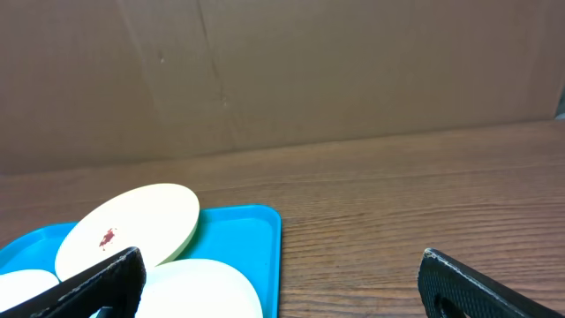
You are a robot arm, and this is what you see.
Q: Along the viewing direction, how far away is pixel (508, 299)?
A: Approximately 2.4 in.
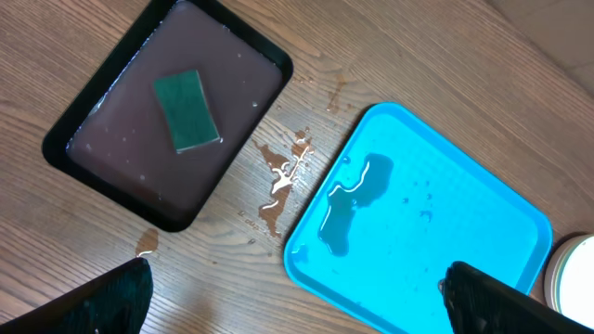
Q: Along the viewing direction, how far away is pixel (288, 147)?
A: Approximately 17.0 in.
